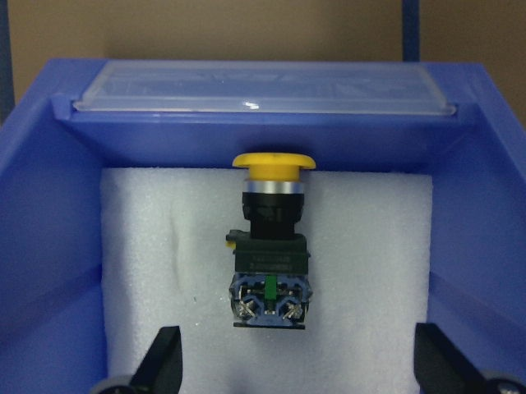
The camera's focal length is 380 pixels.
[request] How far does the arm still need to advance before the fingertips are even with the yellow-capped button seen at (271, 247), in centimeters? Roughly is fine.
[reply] 3 centimeters.
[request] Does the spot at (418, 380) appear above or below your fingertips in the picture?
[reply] Below.
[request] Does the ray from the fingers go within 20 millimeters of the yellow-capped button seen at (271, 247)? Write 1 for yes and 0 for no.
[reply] 0
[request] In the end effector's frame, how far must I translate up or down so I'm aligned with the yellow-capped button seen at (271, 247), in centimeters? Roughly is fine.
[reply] 3 centimeters up.
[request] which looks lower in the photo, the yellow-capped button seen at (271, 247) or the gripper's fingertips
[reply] The gripper's fingertips.
